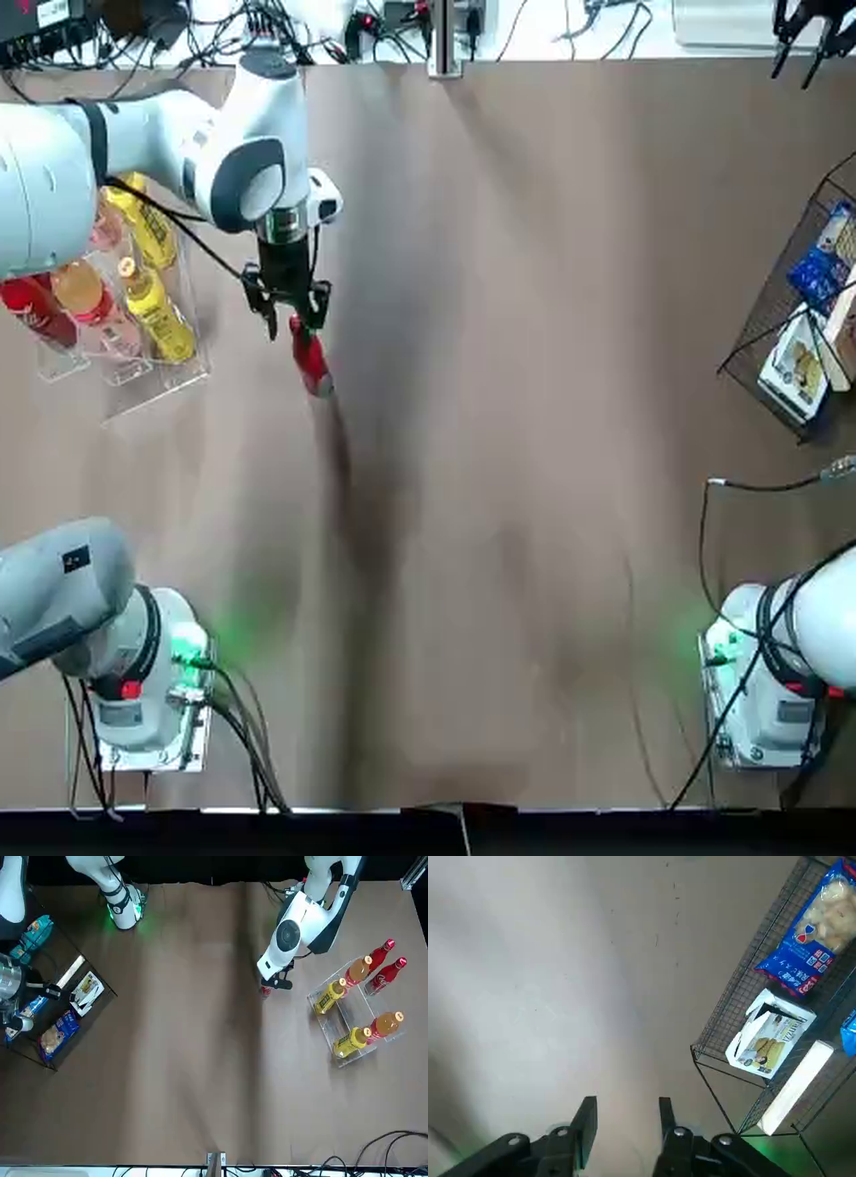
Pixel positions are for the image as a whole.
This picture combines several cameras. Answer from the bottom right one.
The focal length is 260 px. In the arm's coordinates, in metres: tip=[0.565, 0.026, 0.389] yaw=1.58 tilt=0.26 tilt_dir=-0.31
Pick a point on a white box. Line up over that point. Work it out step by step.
White box: at (770, 1035)
Where the gripper would land: (654, 976)
Gap right in the picture ~ 0.216 m
Gap up in the picture ~ -0.095 m
Picture right, in the arm's axes = (cos(yaw), sin(yaw)) = (cos(1.58), sin(1.58)) = (-0.009, 1.000)
Picture up, in the arm's axes = (-sin(yaw), cos(yaw)) = (-1.000, -0.009)
Move = gap right * picture right + gap up * picture up = 0.216 * (-0.009, 1.000) + (-0.095) * (-1.000, -0.009) = (0.093, 0.217) m
New position = tip + move = (0.565, 0.026) + (0.093, 0.217) = (0.658, 0.243) m
Length of the move = sqrt(0.093**2 + 0.217**2) = 0.236 m
Lined up already (within 0.02 m)? 0.236 >= 0.02, so no
